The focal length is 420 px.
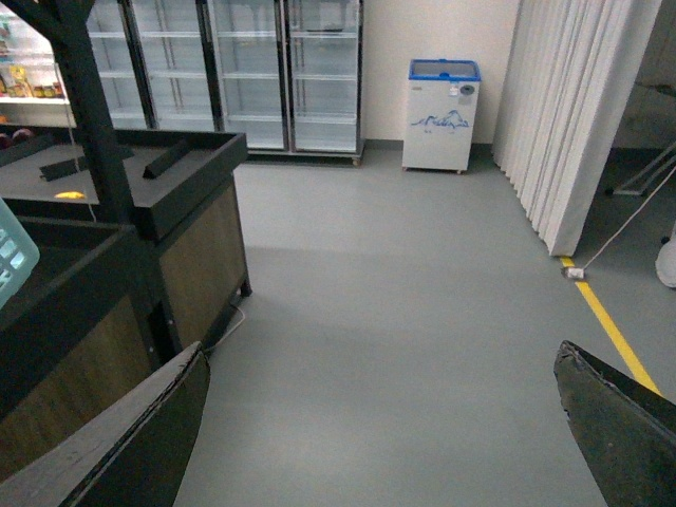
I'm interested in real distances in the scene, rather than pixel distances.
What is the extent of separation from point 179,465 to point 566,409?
0.282ft

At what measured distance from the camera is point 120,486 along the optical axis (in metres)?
0.067

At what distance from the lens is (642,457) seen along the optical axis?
74 millimetres

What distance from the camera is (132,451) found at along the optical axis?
0.228 ft

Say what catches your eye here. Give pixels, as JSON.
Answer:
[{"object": "dark wooden display stand", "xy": [138, 243]}, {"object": "small chest freezer", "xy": [440, 115]}]

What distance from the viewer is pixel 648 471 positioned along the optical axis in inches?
2.88

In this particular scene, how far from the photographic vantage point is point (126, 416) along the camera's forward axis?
0.241ft

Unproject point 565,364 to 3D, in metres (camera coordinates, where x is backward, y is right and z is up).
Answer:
(-0.096, 0.052, -0.024)

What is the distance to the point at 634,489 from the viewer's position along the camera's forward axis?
0.077m

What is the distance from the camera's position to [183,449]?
0.086 meters

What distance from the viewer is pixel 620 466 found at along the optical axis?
0.079m

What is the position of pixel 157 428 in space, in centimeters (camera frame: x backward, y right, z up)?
(-7.6, -3.3, -3.1)
